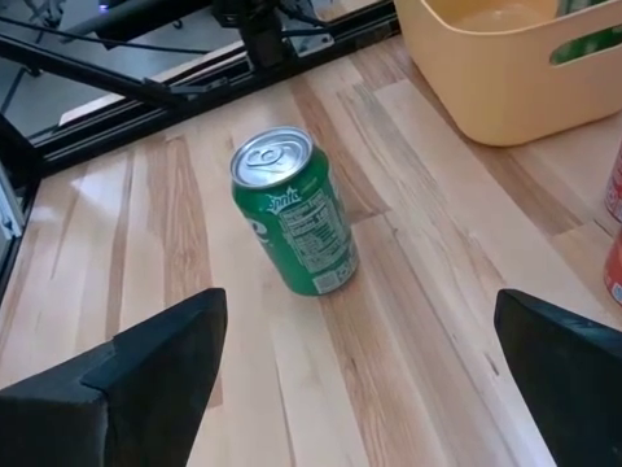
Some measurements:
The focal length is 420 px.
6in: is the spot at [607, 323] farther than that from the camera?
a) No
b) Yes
b
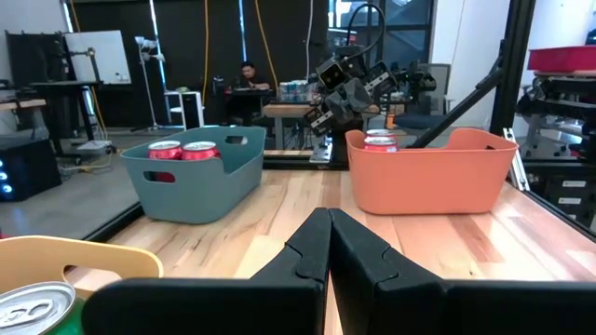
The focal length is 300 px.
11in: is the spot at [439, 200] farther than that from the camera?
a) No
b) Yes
b
